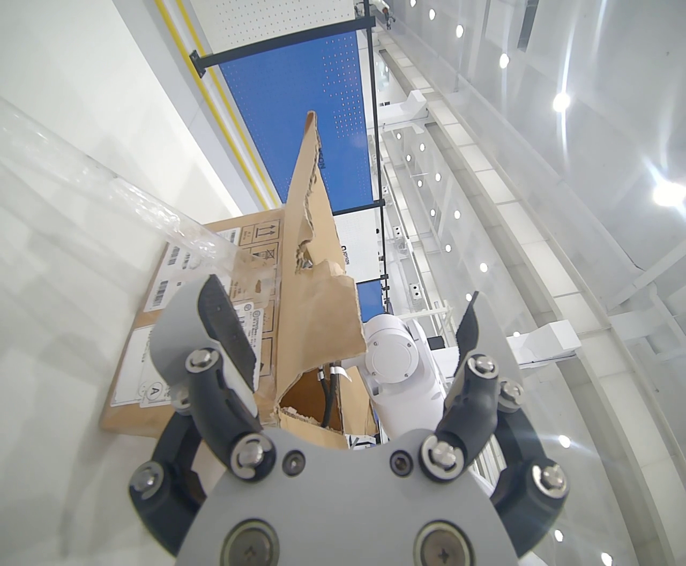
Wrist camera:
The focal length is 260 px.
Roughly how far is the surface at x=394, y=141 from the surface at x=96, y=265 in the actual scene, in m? 9.77
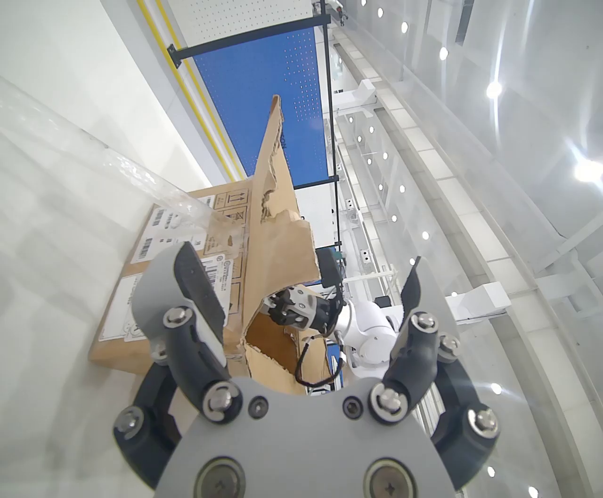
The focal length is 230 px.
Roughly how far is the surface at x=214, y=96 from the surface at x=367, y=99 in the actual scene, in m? 7.13
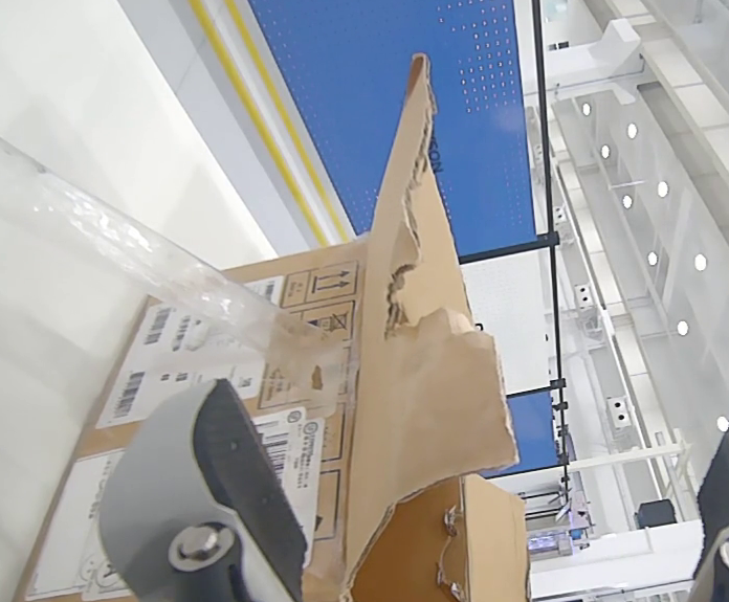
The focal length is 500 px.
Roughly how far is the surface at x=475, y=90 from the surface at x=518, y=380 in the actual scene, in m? 2.17
